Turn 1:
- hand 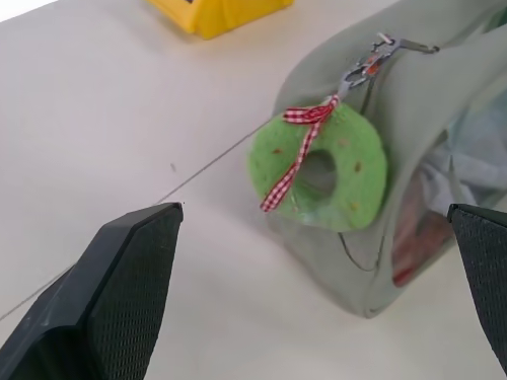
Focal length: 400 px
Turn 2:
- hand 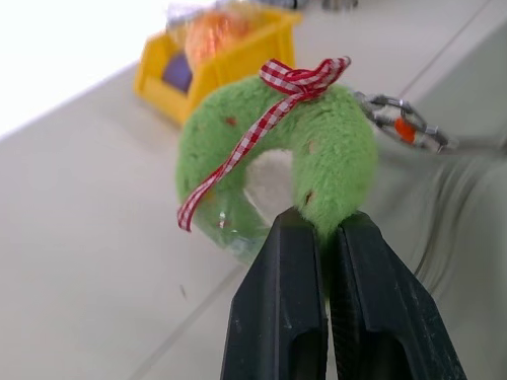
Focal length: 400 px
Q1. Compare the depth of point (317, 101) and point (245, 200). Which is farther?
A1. point (245, 200)

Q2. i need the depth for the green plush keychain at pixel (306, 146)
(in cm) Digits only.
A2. 9.1

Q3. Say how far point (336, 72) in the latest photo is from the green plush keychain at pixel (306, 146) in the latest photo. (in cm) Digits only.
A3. 1.8

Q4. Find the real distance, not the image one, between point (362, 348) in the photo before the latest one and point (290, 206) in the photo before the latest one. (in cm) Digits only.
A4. 10.5

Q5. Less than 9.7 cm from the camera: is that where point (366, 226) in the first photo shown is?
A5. no

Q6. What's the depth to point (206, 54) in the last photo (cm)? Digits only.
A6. 41.2

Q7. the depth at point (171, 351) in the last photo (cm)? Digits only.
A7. 26.7

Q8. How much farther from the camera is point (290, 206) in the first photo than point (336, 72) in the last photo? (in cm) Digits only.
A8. 10.8

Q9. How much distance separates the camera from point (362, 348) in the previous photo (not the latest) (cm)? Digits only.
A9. 23.5

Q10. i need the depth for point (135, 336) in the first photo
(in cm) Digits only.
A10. 7.4

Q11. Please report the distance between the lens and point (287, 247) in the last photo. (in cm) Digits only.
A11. 7.4

